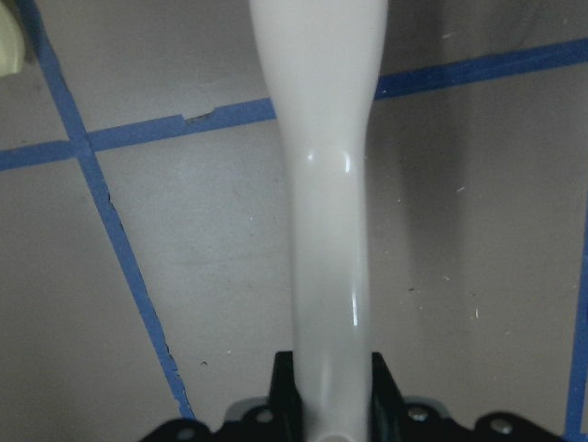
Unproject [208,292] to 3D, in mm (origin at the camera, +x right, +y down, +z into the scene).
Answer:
(-49, 41, 247)

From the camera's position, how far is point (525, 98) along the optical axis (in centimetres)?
19.1

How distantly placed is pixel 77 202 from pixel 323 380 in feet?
0.556

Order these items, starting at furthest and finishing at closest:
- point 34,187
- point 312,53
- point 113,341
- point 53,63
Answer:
point 113,341
point 34,187
point 53,63
point 312,53

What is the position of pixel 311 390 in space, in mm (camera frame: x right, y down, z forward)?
(5, 50, 127)

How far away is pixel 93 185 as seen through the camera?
224mm

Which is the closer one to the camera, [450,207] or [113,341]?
[450,207]

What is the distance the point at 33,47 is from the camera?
0.197 metres

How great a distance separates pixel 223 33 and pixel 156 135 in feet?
0.190

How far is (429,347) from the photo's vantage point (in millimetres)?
253

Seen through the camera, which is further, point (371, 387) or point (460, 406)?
point (460, 406)

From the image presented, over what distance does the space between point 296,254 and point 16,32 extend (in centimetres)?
15.9

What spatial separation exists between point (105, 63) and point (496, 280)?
0.223 meters

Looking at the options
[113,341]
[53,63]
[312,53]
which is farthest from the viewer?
[113,341]

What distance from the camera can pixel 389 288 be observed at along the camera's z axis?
23.7cm

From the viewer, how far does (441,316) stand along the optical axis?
0.243 m

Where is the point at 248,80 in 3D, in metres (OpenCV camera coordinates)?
(-0.020, -0.063, 0.196)

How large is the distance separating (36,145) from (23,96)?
24 millimetres

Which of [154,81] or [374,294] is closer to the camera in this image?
[154,81]

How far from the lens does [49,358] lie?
27.7 centimetres

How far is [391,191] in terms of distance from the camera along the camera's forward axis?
0.214 m

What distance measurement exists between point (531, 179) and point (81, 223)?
0.231m

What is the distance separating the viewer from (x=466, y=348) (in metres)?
0.251
